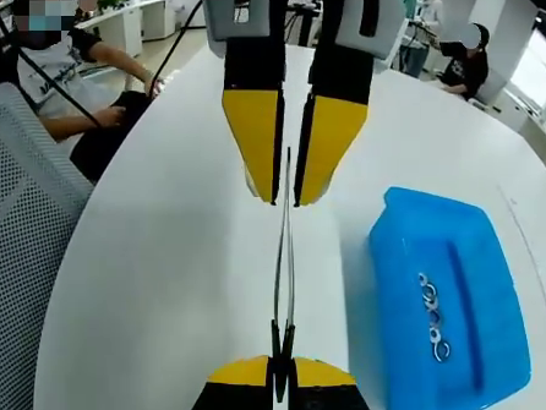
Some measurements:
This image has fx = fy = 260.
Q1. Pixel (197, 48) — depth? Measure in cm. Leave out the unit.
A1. 280

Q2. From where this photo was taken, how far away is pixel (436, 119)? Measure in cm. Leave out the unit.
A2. 43

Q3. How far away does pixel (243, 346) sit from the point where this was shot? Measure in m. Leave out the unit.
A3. 0.15

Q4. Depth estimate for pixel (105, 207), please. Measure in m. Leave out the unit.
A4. 0.20

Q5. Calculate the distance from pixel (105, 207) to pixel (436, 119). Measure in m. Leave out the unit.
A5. 0.56

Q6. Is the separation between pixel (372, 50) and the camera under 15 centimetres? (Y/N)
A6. Y

